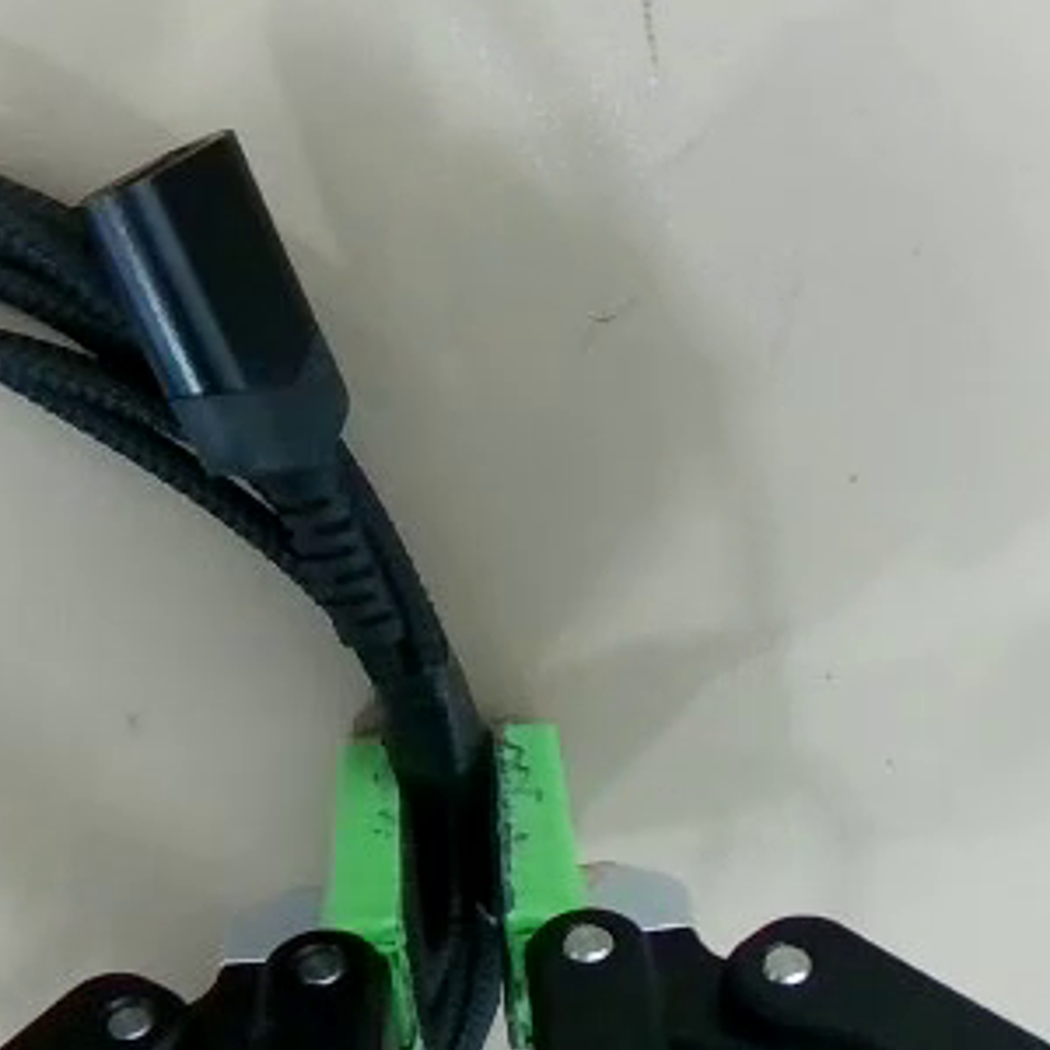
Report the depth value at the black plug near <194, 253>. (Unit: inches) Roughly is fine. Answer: 4 in.
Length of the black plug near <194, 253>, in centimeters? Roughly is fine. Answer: 3 cm.
